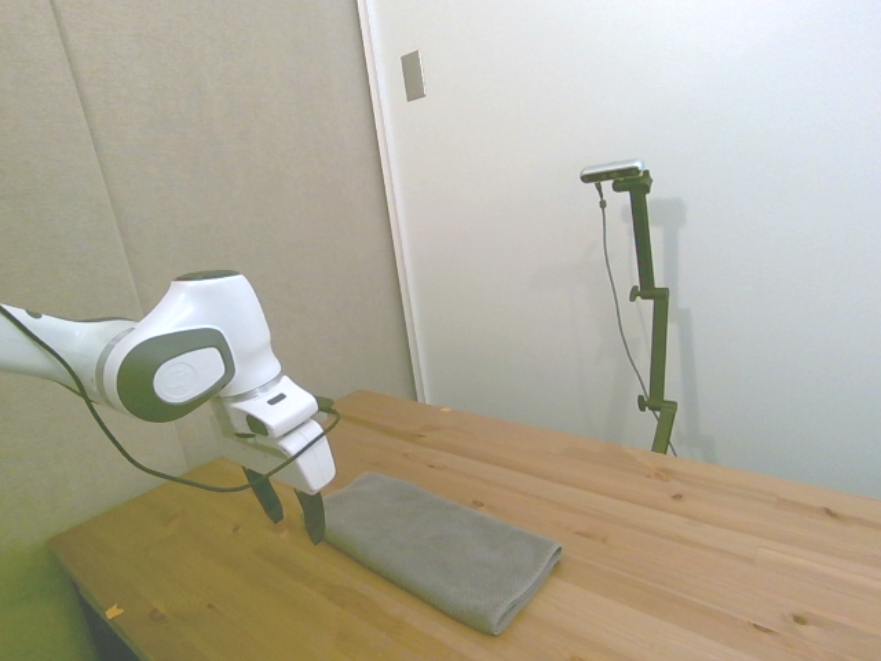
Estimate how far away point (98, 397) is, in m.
0.551
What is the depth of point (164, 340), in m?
0.517
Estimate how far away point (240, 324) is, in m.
0.581
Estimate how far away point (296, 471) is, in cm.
60.7
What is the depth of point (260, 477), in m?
0.707
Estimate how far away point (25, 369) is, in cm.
52.8
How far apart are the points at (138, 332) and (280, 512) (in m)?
0.327
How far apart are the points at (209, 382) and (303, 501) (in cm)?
19.3
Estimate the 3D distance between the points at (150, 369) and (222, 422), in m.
0.134
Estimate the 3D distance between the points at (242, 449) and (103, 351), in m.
0.207
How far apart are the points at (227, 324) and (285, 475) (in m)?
0.188
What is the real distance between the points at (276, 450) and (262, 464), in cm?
4.7
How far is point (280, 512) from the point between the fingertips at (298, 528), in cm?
4.1
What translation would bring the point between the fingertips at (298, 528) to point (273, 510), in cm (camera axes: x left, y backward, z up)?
3.7, -1.6, 1.8
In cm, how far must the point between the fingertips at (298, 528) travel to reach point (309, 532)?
5.1
